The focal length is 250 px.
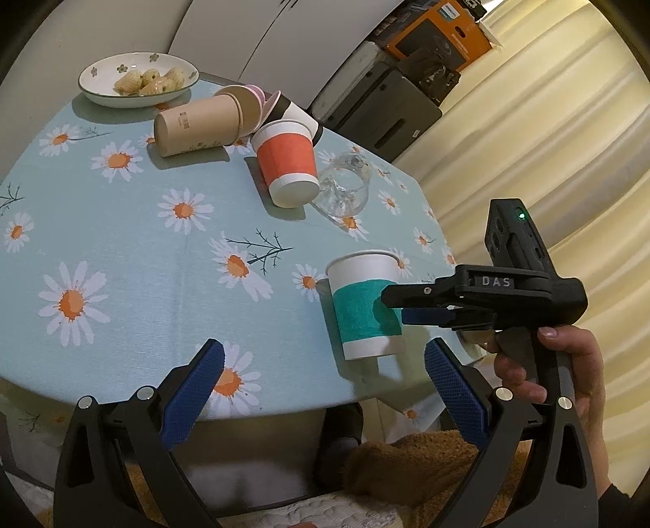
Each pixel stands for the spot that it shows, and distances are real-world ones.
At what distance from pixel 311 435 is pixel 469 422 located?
2.105 ft

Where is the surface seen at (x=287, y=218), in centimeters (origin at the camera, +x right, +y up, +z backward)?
(-4.4, 6.0, -27.8)

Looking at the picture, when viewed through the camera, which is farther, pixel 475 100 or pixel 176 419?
pixel 475 100

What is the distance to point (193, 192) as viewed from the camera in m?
0.22

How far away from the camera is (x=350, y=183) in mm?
351

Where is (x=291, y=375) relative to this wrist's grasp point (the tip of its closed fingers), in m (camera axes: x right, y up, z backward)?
(-0.029, -0.050, -0.063)

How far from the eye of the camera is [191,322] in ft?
0.55

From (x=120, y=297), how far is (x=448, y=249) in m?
0.61

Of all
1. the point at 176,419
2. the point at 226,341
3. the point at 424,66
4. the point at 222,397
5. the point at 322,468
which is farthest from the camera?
the point at 424,66

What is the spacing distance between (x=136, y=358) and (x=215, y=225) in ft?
0.46

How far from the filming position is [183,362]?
0.15 metres

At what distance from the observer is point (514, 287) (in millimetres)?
137

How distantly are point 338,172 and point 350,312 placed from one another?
0.22m

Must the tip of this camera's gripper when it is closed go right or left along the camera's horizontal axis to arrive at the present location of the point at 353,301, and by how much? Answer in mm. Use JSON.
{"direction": "right", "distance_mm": 23}

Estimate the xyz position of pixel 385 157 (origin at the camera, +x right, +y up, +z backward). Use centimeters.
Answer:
(33.2, 64.2, -128.1)

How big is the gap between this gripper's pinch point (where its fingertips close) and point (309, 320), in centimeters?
10.3

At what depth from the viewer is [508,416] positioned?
5.3 centimetres

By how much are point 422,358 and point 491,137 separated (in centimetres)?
114.1

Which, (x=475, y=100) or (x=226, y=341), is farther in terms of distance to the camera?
(x=475, y=100)

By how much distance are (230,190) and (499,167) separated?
1.12 meters

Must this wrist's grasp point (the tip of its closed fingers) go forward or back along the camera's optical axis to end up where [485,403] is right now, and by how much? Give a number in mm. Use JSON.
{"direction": "back", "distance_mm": 68}

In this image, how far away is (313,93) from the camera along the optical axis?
1313mm

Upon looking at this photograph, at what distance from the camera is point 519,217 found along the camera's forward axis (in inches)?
6.35

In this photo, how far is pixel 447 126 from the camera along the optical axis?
105.0cm

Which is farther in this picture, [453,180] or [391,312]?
[453,180]

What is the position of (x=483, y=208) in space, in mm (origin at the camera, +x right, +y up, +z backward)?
(687, 277, -916)

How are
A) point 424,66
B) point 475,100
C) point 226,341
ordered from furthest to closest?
1. point 475,100
2. point 424,66
3. point 226,341
